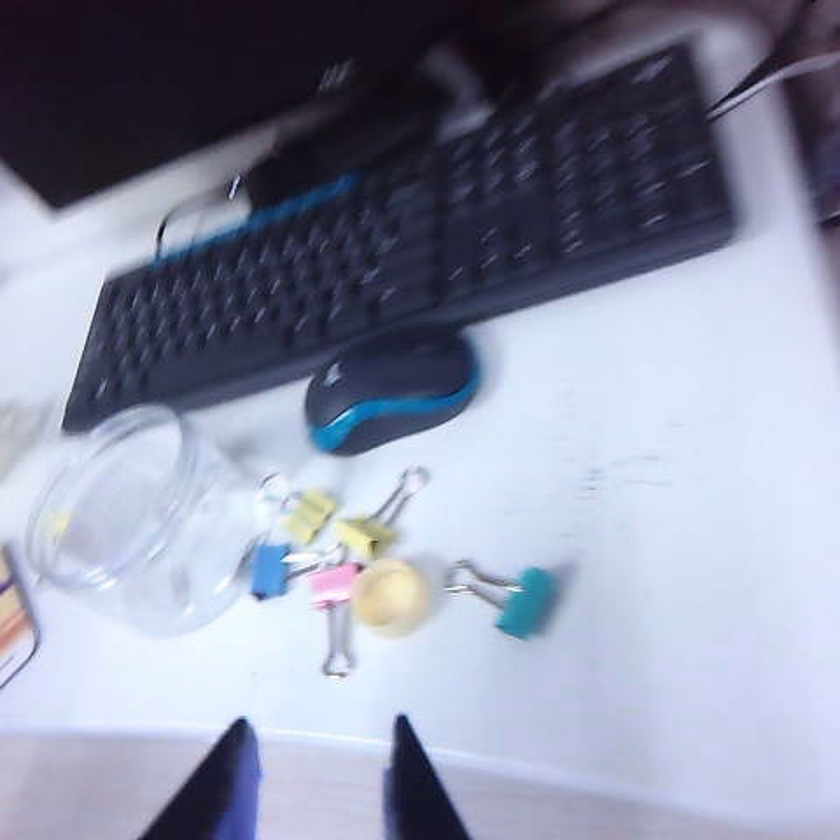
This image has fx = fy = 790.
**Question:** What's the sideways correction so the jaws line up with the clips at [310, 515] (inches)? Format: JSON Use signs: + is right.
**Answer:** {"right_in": -1.6}

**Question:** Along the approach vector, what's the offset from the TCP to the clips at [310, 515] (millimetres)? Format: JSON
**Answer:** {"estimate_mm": 248}

